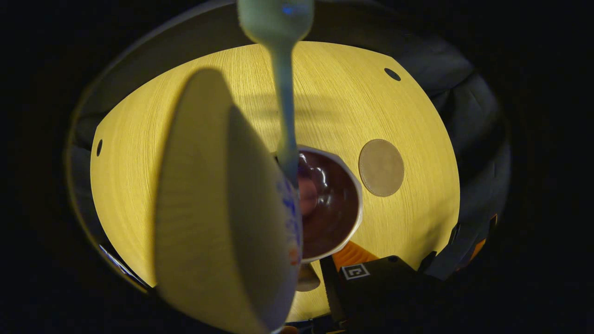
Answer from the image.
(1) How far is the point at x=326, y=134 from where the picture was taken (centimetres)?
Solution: Close to 21.8 cm.
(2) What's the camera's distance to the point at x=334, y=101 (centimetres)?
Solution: The depth is 22.8 cm.
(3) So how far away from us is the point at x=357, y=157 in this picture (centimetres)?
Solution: 21.7 cm or so.
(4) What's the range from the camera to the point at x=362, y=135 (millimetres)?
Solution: Close to 223 mm.
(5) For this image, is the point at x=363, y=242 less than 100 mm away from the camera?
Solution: no
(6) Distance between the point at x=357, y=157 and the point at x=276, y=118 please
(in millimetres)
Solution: Around 140 mm, point to point.
